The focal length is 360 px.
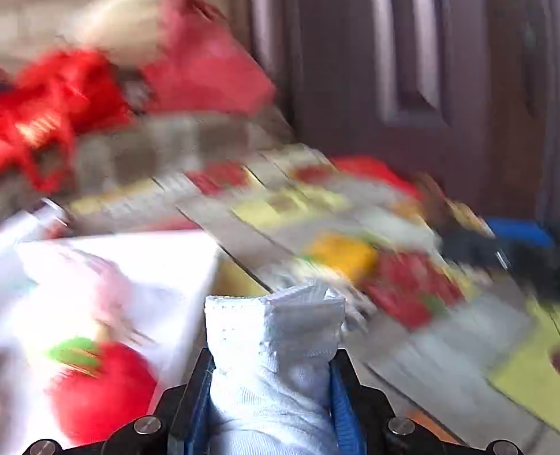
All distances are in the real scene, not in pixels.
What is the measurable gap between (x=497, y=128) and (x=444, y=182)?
0.272 metres

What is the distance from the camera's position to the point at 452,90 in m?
0.688

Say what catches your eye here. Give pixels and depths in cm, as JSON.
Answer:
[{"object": "pale ribbed sock", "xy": [276, 429], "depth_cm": 8.0}]

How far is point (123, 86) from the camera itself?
0.824m

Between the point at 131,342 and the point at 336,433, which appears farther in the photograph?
the point at 131,342

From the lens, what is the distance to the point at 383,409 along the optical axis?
0.264 feet

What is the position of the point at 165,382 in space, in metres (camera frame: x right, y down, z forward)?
(-0.057, 0.076, 0.159)

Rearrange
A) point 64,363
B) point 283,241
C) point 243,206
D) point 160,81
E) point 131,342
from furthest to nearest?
point 160,81 > point 243,206 > point 283,241 > point 131,342 > point 64,363

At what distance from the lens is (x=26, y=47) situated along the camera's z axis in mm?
747

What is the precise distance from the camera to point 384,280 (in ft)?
1.029

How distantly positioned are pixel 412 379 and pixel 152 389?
0.157 m

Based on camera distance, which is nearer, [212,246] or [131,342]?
[131,342]

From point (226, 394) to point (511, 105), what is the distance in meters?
0.609

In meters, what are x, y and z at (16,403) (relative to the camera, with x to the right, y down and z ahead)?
(-0.181, 0.113, 0.171)

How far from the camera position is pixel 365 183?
581mm

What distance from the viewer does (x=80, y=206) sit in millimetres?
547

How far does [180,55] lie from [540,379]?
830 mm

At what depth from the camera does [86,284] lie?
23.2 centimetres
